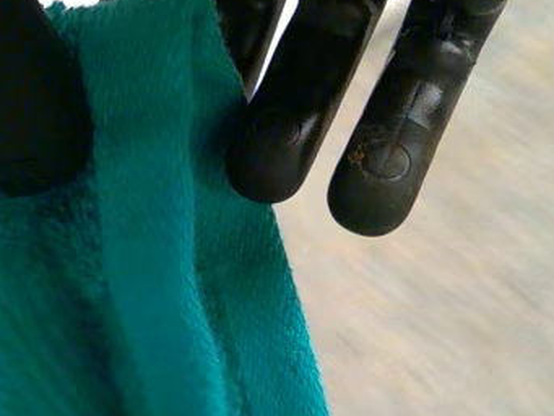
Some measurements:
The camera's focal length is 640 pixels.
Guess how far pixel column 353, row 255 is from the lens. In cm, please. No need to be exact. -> 70 centimetres
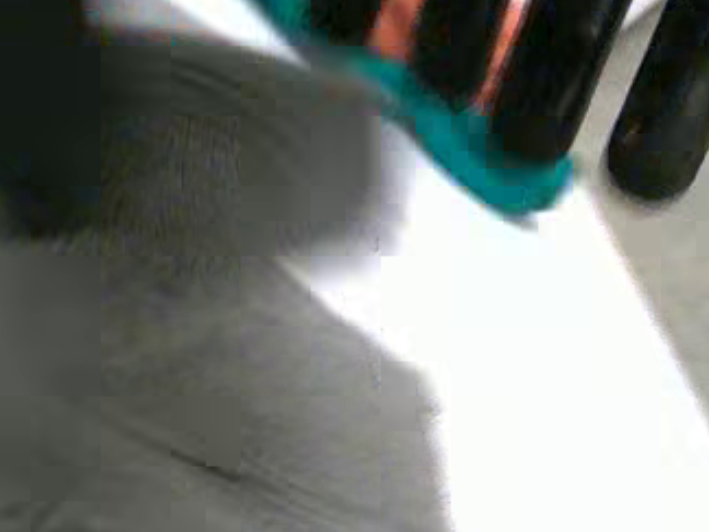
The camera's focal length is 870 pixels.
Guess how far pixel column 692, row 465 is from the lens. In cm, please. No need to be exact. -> 54 centimetres
